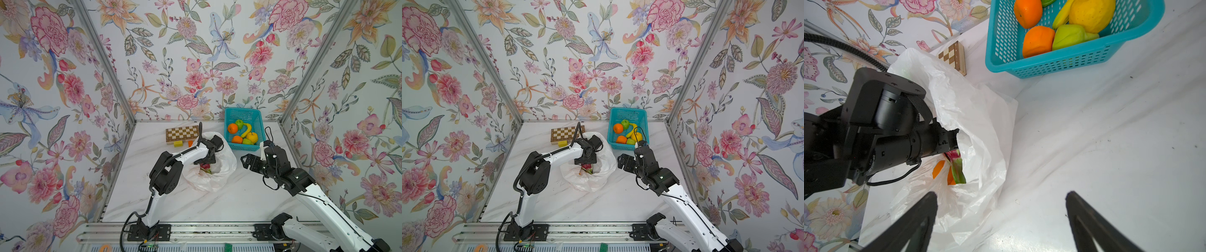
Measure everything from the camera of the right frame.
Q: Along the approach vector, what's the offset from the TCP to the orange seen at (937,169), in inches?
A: Close to 7.6 in.
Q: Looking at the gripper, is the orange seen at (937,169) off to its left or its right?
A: Left, as far as I can tell.
